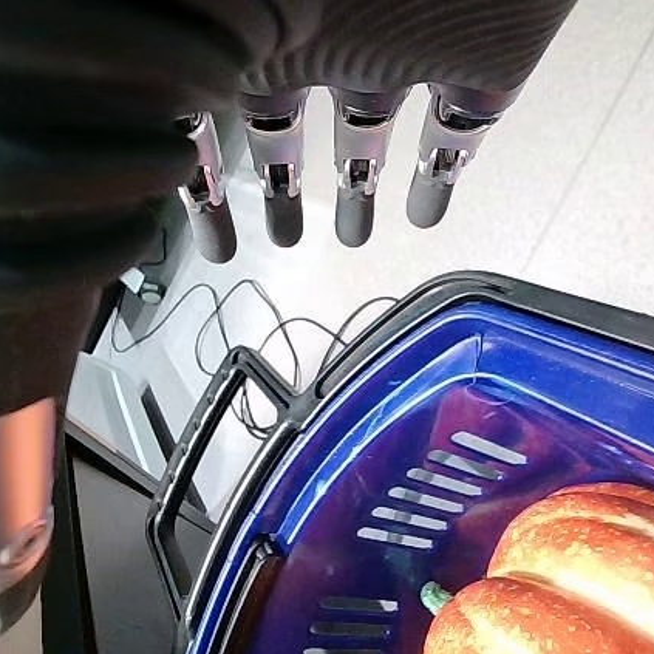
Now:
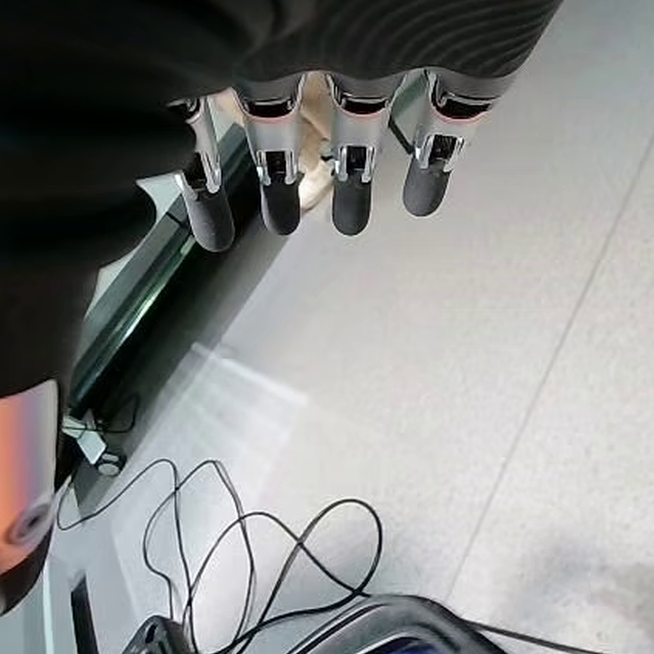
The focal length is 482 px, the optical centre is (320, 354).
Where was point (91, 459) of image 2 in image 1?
[134, 289]
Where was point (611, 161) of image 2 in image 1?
out of view
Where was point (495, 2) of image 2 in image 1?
on the gripper
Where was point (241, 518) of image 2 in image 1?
[282, 324]
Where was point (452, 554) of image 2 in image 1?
hidden
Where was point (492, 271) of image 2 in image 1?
hidden
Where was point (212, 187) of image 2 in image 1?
on the gripper
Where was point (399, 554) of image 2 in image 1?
hidden
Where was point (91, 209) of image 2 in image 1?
on the gripper
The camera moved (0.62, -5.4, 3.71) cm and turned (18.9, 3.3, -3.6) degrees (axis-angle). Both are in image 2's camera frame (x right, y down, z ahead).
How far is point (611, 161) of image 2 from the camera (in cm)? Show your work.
In image 1: out of view, so can't triangulate
Estimated depth: about 81.6 cm
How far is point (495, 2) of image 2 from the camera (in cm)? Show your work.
In image 1: it moves with the camera, so can't triangulate
Estimated depth: about 7.1 cm
